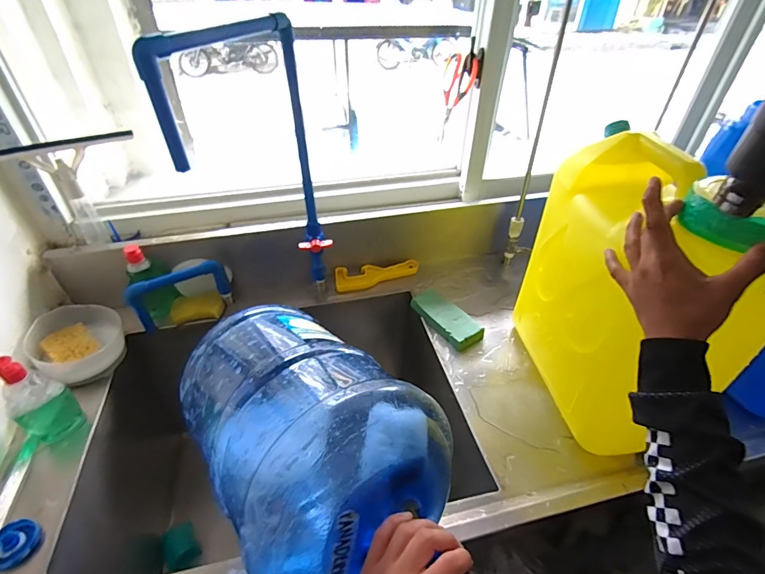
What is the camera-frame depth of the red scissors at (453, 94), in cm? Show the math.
Opposite edges: (457, 52), (442, 140)
True span parallel to the image plane: about 18.6 cm
Apparent span = sqrt((457 - 442)^2 + (140 - 52)^2) = 89 px
Focal length: about 400 px
Distance from the camera = focal length * true span / apparent span = 400 * 18.6 / 89 = 83.6 cm
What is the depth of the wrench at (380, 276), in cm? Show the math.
Opposite edges: (334, 280), (417, 271)
True span parallel to the image plane: about 19.6 cm
Apparent span = sqrt((417 - 334)^2 + (280 - 271)^2) = 83 px
Distance from the camera = focal length * true span / apparent span = 400 * 19.6 / 83 = 94.5 cm
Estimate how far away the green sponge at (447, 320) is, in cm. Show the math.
Opposite edges: (417, 294), (474, 344)
True span parallel to the image plane: about 15.8 cm
Apparent span = sqrt((474 - 417)^2 + (344 - 294)^2) = 76 px
Distance from the camera = focal length * true span / apparent span = 400 * 15.8 / 76 = 83.2 cm
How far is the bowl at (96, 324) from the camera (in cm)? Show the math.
Opposite edges: (22, 346), (125, 346)
True span parallel to the image plane: about 19.1 cm
Apparent span = 125 - 22 = 103 px
Distance from the camera = focal length * true span / apparent span = 400 * 19.1 / 103 = 74.2 cm
